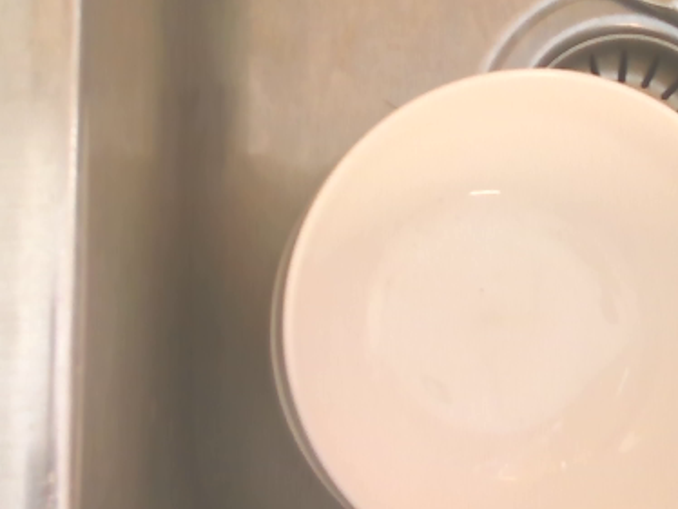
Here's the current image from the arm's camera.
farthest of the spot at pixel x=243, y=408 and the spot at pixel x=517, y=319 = The spot at pixel x=243, y=408.
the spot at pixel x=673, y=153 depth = 33.6 cm.
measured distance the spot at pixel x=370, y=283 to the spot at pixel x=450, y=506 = 7.1 cm.
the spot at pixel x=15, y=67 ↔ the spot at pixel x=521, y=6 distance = 25.7 cm.
